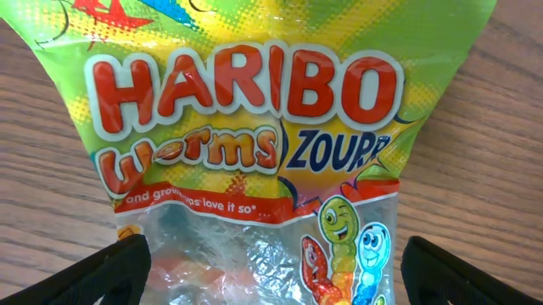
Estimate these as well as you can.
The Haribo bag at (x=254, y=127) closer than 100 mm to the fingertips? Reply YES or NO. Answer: YES
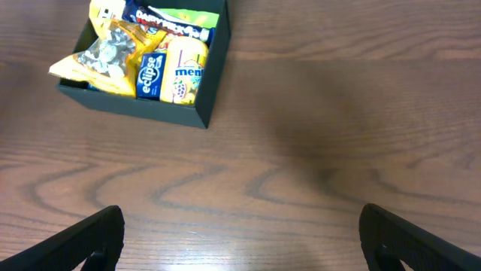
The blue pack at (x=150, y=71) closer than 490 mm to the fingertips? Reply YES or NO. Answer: YES
